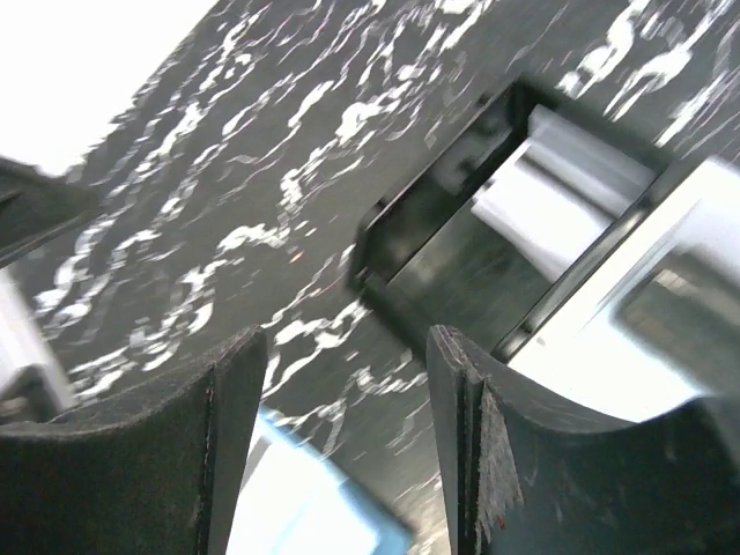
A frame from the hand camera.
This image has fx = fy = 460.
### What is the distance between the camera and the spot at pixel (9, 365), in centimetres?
45.4 centimetres

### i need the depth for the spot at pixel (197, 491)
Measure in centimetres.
8.1 centimetres

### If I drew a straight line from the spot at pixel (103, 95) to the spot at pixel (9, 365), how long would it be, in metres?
0.308 metres

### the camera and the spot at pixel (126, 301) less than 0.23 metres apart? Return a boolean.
false

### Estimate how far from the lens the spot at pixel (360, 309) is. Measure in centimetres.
35.0 centimetres

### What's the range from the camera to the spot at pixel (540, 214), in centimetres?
30.7 centimetres

